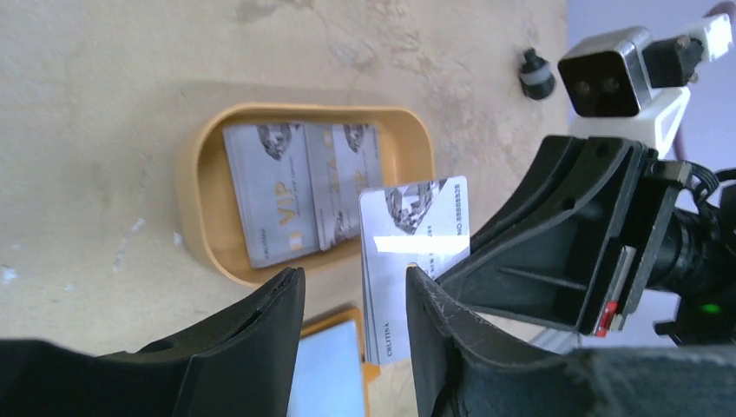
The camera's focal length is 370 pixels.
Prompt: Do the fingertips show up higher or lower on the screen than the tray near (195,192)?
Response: In the photo, the fingertips appear lower than the tray near (195,192).

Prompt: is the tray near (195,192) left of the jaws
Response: Yes.

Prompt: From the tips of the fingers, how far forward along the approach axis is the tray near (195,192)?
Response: The tray near (195,192) is 4.7 cm ahead.

